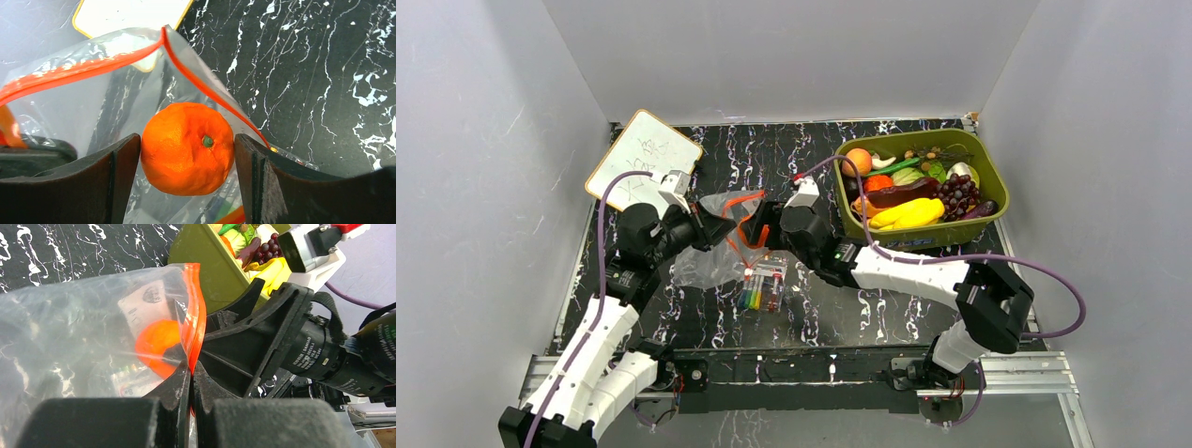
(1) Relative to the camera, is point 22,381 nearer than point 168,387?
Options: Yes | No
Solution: No
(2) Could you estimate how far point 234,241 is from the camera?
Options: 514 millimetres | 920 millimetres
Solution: 514 millimetres
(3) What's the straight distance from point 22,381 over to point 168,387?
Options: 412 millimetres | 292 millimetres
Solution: 292 millimetres
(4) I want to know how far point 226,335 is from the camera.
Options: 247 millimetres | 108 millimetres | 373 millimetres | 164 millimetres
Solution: 164 millimetres
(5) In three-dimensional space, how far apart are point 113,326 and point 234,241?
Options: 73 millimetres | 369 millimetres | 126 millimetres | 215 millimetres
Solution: 369 millimetres
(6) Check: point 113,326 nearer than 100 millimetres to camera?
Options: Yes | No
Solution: No
